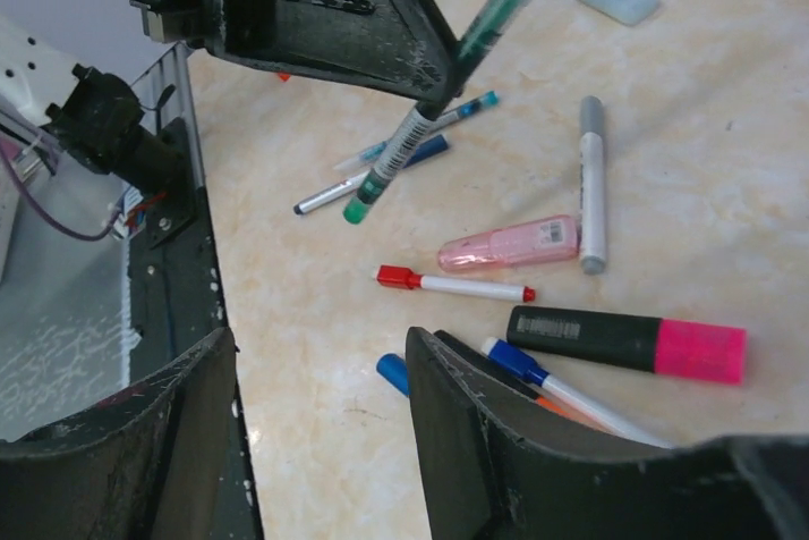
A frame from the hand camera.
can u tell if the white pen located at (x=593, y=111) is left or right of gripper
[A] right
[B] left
[A] right
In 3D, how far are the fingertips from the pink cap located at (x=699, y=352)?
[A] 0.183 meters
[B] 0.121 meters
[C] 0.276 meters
[A] 0.183 meters
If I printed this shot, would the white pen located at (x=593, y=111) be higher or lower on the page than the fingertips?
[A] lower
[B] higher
[B] higher
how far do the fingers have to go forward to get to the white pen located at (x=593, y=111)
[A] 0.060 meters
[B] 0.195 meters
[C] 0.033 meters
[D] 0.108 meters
[B] 0.195 meters
